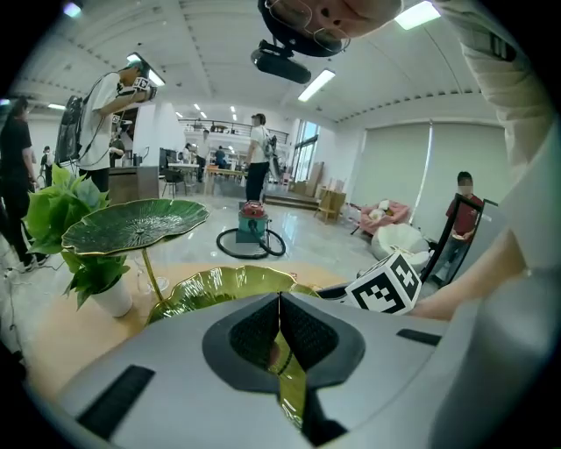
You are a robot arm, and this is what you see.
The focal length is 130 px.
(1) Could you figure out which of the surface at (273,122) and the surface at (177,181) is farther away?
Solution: My answer is the surface at (273,122).
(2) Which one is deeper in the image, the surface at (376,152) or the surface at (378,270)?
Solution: The more distant is the surface at (376,152).
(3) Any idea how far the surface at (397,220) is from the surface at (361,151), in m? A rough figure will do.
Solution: Roughly 2.2 m in a straight line.
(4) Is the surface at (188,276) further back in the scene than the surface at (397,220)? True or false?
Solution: False.
